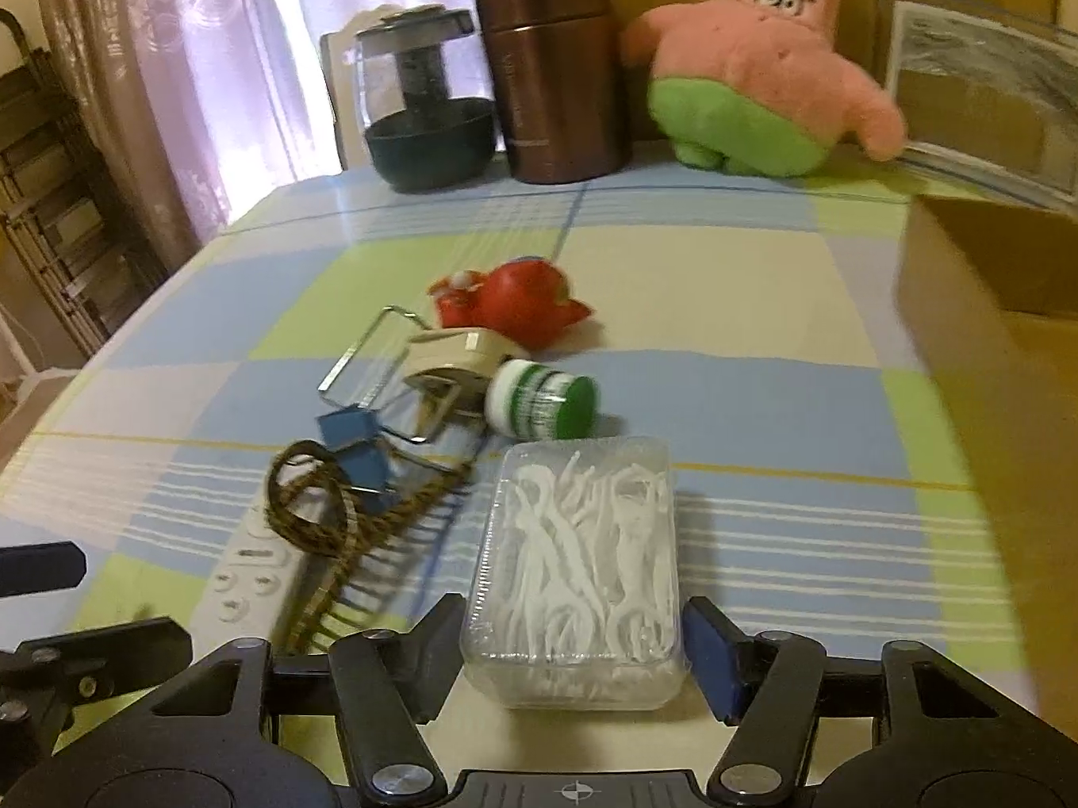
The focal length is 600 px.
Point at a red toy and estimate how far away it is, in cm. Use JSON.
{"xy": [522, 298], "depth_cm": 25.6}
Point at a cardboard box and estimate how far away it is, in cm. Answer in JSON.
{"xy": [1068, 362], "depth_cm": 22.6}
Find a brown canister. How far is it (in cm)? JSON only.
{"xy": [548, 26], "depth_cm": 36.0}
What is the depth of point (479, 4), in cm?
36.3
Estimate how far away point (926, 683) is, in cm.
7.5
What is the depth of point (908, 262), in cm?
24.6
